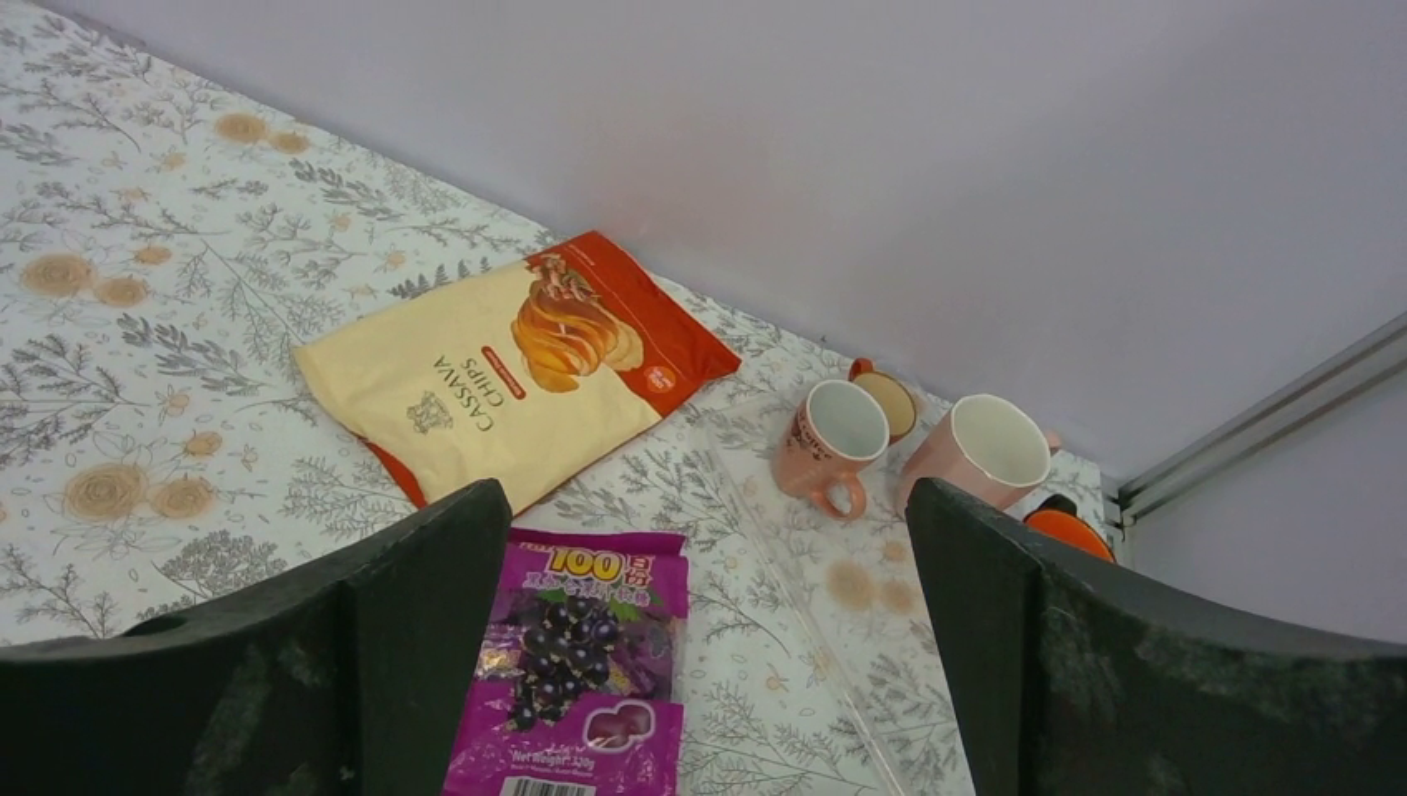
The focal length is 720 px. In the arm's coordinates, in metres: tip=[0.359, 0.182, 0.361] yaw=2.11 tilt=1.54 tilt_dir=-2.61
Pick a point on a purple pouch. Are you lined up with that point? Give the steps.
Purple pouch: at (573, 720)
Where the gripper would land, going straight down: (558, 770)
Error right in the image ≈ 0.004 m
Error up in the image ≈ 0.023 m
Image right, in the arm's axes = (cos(yaw), sin(yaw)) = (cos(2.11), sin(2.11)) = (-0.513, 0.858)
Image up, in the arm's axes = (-sin(yaw), cos(yaw)) = (-0.858, -0.513)
Move = error right × image right + error up × image up = 0.004 × (-0.513, 0.858) + 0.023 × (-0.858, -0.513) = (-0.022, -0.008) m
Target = tip + move = (0.359, 0.182) + (-0.022, -0.008) = (0.337, 0.174) m
Distance to move = √((-0.022)² + (-0.008)²) = 0.023 m
Lined up (within 0.02 m)? 0.023 ≥ 0.02, so no
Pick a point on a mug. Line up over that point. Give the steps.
Mug: at (828, 418)
Where the gripper would land, going straight down: (558, 770)
Error right in the image ≈ 0.172 m
Error up in the image ≈ 0.258 m
Image right, in the arm's axes = (cos(yaw), sin(yaw)) = (cos(2.11), sin(2.11)) = (-0.513, 0.858)
Image up, in the arm's axes = (-sin(yaw), cos(yaw)) = (-0.858, -0.513)
Move = error right × image right + error up × image up = 0.172 × (-0.513, 0.858) + 0.258 × (-0.858, -0.513) = (-0.310, 0.015) m
Target = tip + move = (0.359, 0.182) + (-0.310, 0.015) = (0.049, 0.197) m
Distance to move = √((-0.310)² + 0.015²) = 0.310 m
Lined up to begin with (within 0.02 m)? 0.310 ≥ 0.02, so no
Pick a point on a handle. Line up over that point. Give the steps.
Handle: at (847, 480)
Where the gripper would land, going straight down: (558, 770)
Error right in the image ≈ 0.178 m
Error up in the image ≈ 0.201 m
Image right, in the arm's axes = (cos(yaw), sin(yaw)) = (cos(2.11), sin(2.11)) = (-0.513, 0.858)
Image up, in the arm's axes = (-sin(yaw), cos(yaw)) = (-0.858, -0.513)
Move = error right × image right + error up × image up = 0.178 × (-0.513, 0.858) + 0.201 × (-0.858, -0.513) = (-0.264, 0.050) m
Target = tip + move = (0.359, 0.182) + (-0.264, 0.050) = (0.095, 0.232) m
Distance to move = √((-0.264)² + 0.050²) = 0.269 m
Lined up to begin with (within 0.02 m)? 0.269 ≥ 0.02, so no
